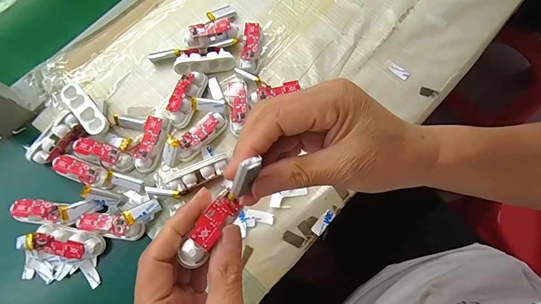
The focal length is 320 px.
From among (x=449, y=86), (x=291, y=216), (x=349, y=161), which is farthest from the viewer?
(x=449, y=86)

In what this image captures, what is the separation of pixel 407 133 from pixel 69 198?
0.322 m

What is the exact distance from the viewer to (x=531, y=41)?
0.733 meters

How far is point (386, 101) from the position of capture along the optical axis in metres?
0.340

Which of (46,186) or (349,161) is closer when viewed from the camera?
(349,161)

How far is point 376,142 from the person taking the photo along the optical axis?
0.192 m

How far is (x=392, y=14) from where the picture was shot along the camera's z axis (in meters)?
0.370

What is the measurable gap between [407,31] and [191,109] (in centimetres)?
25.6

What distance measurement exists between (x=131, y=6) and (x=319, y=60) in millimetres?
223

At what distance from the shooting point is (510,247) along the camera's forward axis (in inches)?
22.84

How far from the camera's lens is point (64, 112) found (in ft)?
1.048

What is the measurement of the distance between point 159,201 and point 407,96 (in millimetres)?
277

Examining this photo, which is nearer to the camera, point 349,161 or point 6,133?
point 349,161

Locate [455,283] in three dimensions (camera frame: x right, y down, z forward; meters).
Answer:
(0.195, 0.138, 0.338)

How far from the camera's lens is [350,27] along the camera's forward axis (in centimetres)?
36.6

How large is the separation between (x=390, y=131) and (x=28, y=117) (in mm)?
356

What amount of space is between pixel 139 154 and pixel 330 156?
0.199 m

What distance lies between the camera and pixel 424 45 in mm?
361

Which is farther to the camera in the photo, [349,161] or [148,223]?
[148,223]

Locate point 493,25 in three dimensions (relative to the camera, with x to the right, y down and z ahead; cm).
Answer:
(25.4, -14.4, 36.6)

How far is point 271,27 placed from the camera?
36.7cm

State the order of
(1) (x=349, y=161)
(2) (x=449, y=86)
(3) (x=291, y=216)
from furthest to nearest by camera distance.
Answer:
(2) (x=449, y=86) > (3) (x=291, y=216) > (1) (x=349, y=161)

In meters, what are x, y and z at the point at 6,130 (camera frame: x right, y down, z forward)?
(-0.272, -0.023, 0.332)
